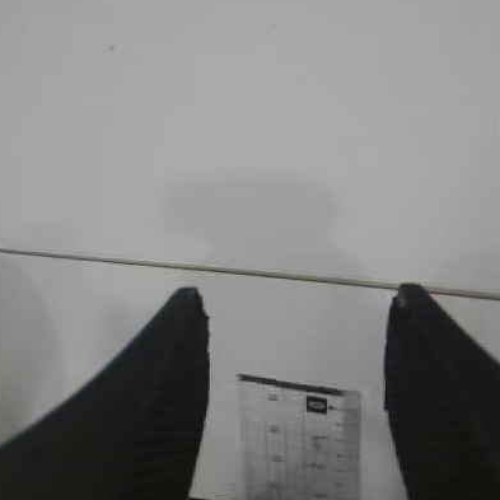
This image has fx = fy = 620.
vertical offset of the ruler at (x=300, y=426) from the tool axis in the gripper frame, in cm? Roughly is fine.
down by 4
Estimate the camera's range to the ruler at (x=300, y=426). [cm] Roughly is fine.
15
